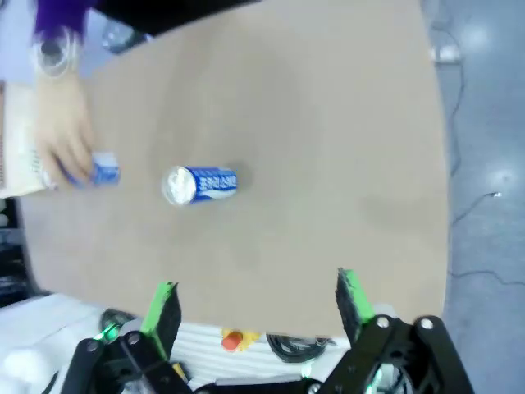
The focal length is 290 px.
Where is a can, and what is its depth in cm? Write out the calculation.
Pixel: (186, 185)
Opposite edges: (199, 167), (199, 201)
Apparent span = 201 - 167 = 34 px
Physical span ≈ 4.5 cm
Distance from the camera = focal length × physical span / apparent span = 290 × 4.5 / 34 = 38.4 cm
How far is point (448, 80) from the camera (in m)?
1.03
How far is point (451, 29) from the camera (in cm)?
97.7
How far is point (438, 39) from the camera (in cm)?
100.9
